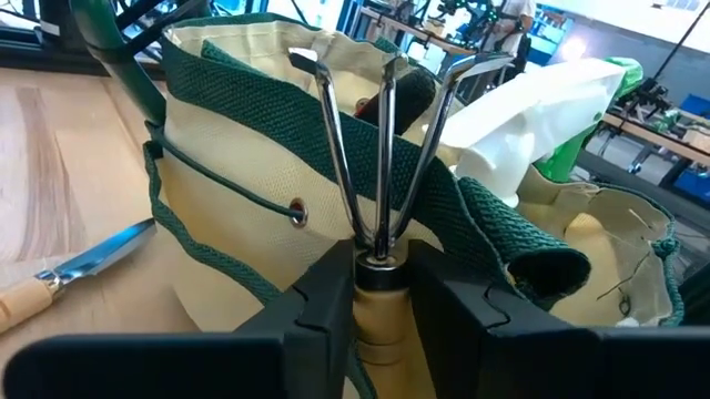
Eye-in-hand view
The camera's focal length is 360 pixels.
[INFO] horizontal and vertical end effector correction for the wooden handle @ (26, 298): 15.8 cm left, 4.3 cm down.
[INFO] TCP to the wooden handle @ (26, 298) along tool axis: 3.7 cm.
